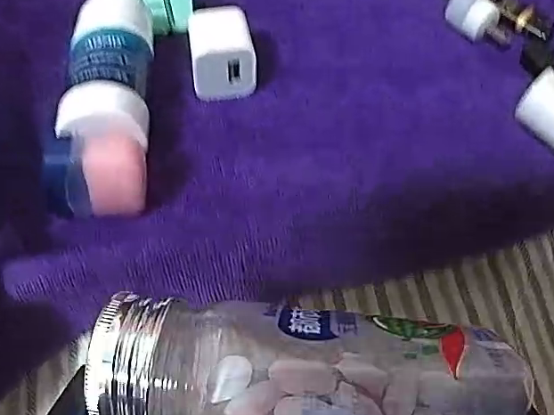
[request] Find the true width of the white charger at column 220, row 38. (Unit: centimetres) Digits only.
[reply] 2.6
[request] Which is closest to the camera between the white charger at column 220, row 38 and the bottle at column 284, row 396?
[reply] bottle
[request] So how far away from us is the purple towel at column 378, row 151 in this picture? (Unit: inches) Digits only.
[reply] 8.8
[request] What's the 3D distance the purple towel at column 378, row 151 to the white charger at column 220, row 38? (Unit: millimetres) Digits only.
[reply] 81
